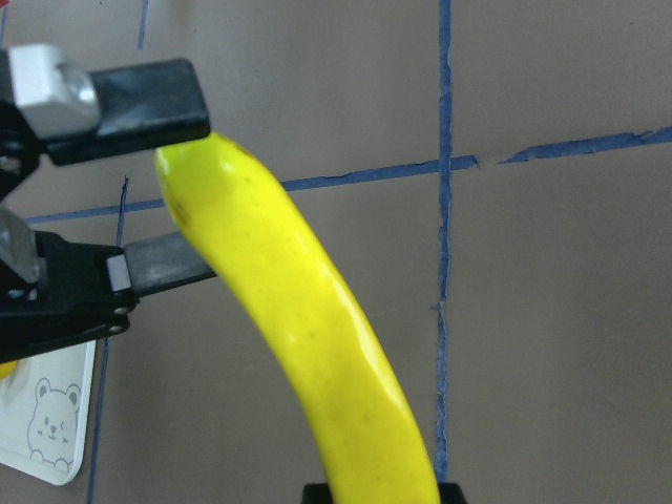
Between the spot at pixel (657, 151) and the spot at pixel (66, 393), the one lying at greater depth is the spot at pixel (66, 393).
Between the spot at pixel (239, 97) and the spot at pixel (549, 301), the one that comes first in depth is the spot at pixel (549, 301).
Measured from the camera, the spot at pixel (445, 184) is 0.372 m away.
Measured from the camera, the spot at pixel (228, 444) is 0.448 m away.
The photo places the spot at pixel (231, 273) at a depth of 0.113 m.
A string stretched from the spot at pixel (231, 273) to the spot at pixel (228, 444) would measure 0.385 m.
